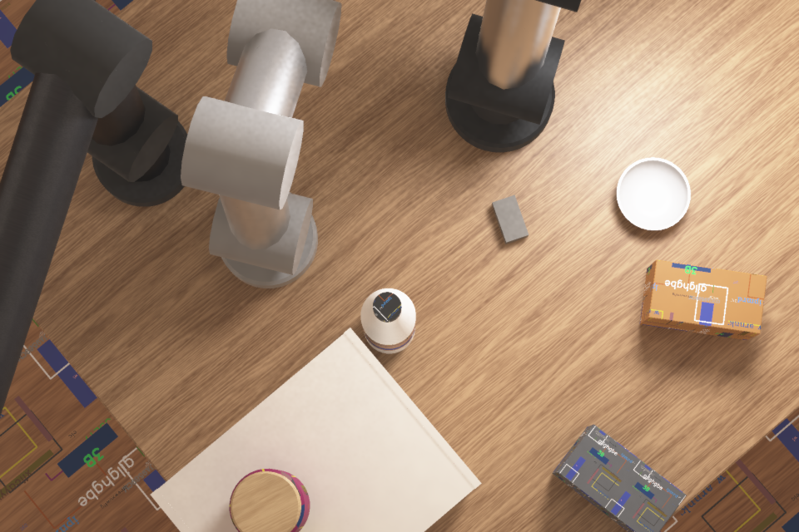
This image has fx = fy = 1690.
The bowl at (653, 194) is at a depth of 1.98 metres.
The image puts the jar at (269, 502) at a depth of 1.58 metres.
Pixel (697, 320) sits 1.89 metres from the camera.
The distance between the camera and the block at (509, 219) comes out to 1.97 metres.
